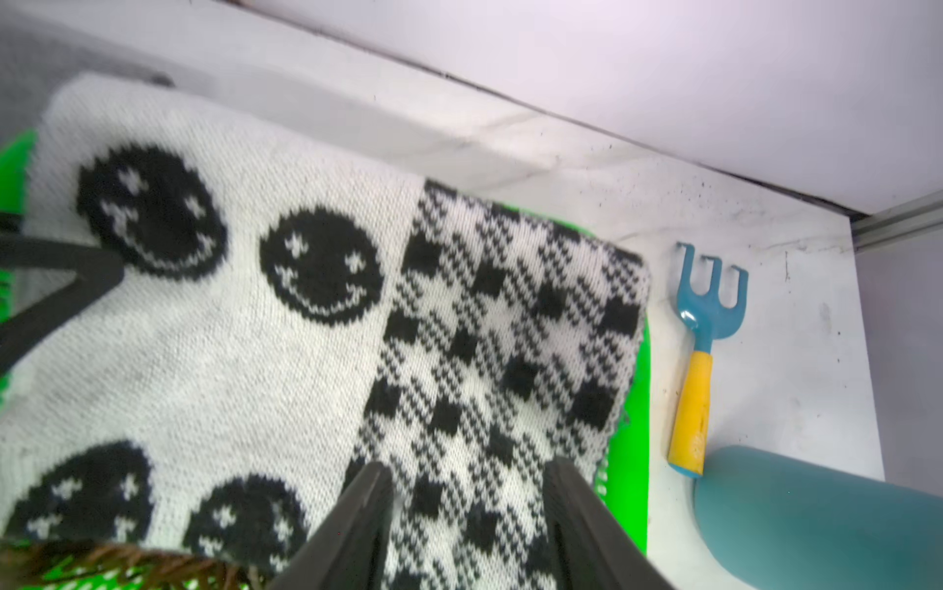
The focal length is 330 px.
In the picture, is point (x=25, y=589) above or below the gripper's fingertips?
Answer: below
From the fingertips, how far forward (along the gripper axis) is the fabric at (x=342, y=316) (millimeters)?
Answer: roughly 97 millimeters
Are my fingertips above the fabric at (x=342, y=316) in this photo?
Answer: no
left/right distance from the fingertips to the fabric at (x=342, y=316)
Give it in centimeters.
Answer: 7.1 centimeters to the left
